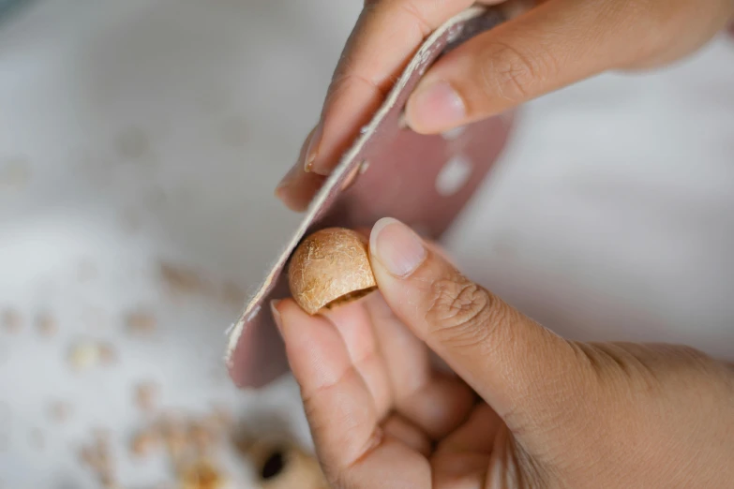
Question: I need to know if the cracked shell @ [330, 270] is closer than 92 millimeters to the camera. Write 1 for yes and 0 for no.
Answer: 0

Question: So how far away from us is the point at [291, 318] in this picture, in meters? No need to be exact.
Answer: Looks like 0.20 meters.

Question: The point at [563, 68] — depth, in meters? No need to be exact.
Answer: The camera is 0.21 meters from the point at [563, 68].

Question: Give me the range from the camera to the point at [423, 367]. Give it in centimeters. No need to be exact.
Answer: It's about 24 centimeters away.

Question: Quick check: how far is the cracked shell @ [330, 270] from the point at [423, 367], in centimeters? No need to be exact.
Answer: Roughly 6 centimeters in a straight line.

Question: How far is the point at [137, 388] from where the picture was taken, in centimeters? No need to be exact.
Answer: That's 29 centimeters.

